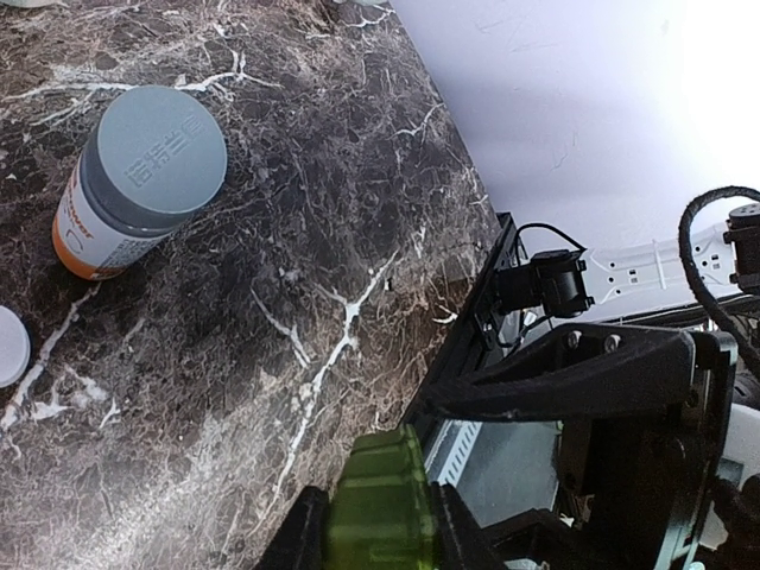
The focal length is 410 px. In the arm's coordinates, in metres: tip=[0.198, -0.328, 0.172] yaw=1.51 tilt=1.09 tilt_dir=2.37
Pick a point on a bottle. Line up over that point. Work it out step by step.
Bottle: pixel (151, 165)
Spot straight below the gripper: (150, 447)
Offset right in the image ≈ -0.052 m
Offset up in the image ≈ 0.098 m
Image right, in the arm's axes = (cos(yaw), sin(yaw)) = (cos(1.51), sin(1.51)) = (0.061, 0.998)
Image up, in the arm's axes = (-sin(yaw), cos(yaw)) = (-0.998, 0.061)
Move = offset right × image right + offset up × image up = -0.052 × (0.061, 0.998) + 0.098 × (-0.998, 0.061) = (-0.101, -0.046) m
New position = tip + move = (0.198, -0.328) + (-0.101, -0.046) = (0.097, -0.374) m
Distance to move = √((-0.101)² + (-0.046)²) = 0.111 m
Lined up before moving (within 0.02 m)? 0.111 ≥ 0.02, so no
